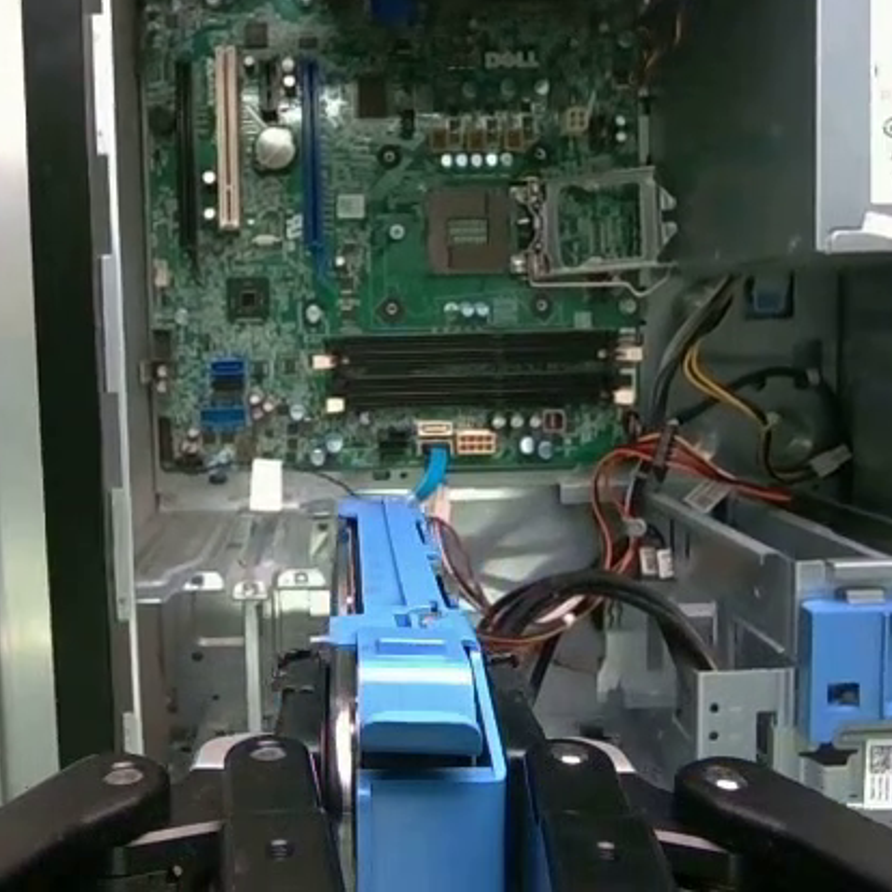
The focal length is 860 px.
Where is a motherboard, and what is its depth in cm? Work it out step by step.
Location: (408, 223)
Opposite edges: (149, 225), (666, 225)
Size in pixels = 666 − 149 = 517 px
Real size ≈ 24.6 cm
Depth = focal length × real size ÷ size in pixels = 860 × 24.6 ÷ 517 = 40.9 cm
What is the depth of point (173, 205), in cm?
41.6
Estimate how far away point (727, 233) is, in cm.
34.6
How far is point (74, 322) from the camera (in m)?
0.268
